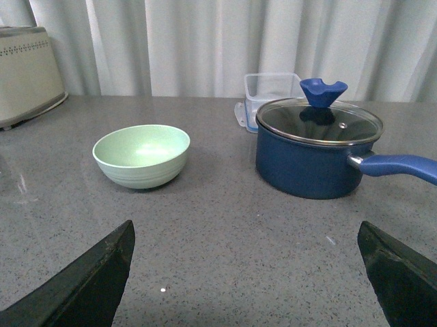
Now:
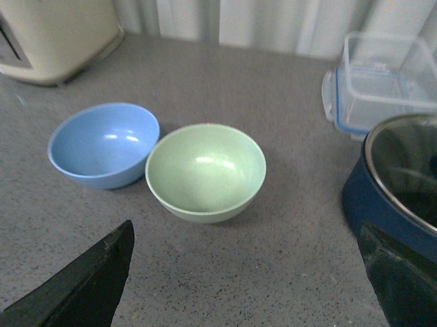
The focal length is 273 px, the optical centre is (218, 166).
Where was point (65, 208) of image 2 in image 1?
[15, 203]
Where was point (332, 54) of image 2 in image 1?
[240, 94]
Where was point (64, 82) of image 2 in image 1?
[11, 127]
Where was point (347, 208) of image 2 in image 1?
[259, 166]
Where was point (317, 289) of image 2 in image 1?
[243, 216]
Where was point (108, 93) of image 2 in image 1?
[56, 130]
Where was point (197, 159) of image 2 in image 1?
[138, 154]
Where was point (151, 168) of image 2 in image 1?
[98, 152]
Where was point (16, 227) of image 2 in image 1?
out of view
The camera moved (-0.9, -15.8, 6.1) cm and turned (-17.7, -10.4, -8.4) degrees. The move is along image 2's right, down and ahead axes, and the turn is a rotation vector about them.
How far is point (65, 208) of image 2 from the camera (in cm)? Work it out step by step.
Match in image 1: (15, 203)
Lens distortion: small
Corrected for the turn = (15, 203) rotated by (17.7, 10.4, 8.4) degrees = (83, 94)
Shift in y = 94 - 208 = -114 px
Pixels from centre = 94 - 166 = -72 px
Depth = (focal length * move down - pixels from centre * move ahead) / shift = (273 * (-15.8) - (-72) * 6.1) / (-114) = (-4313.4 - (-439.2)) / (-114) = -3874.2 / (-114) = 34.0 cm
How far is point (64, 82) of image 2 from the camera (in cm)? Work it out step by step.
Match in image 1: (11, 127)
Lens distortion: small
Corrected for the turn = (11, 127) rotated by (17.7, 10.4, 8.4) degrees = (77, 17)
Shift in y = 17 - 82 = -65 px
Pixels from centre = 17 - 166 = -149 px
Depth = (focal length * move down - pixels from centre * move ahead) / shift = (273 * (-15.8) - (-149) * 6.1) / (-65) = (-4313.4 - (-908.9)) / (-65) = -3404.5 / (-65) = 52.4 cm
